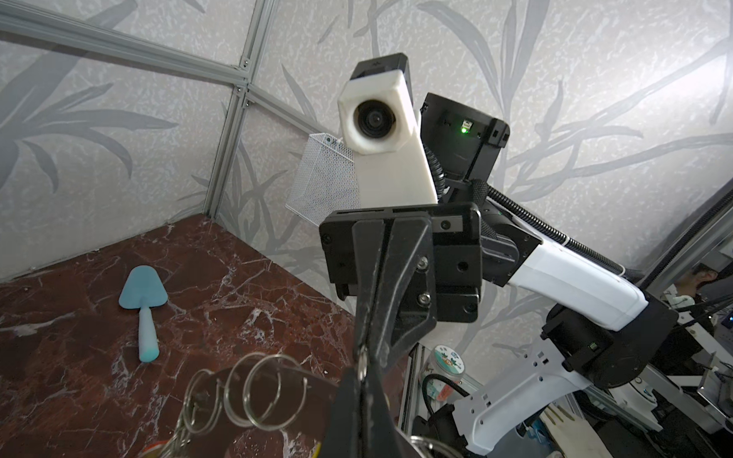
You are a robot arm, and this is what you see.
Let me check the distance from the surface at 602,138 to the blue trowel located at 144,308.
Approximately 94.0 cm.

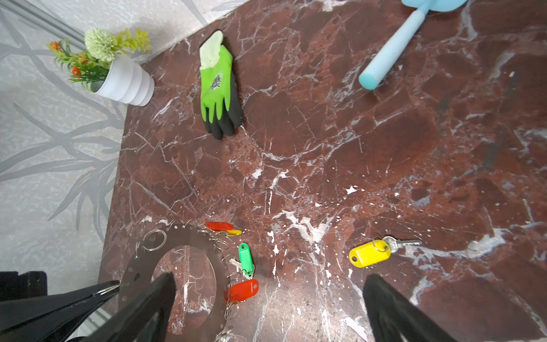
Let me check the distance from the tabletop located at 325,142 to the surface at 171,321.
Approximately 26.7 cm.

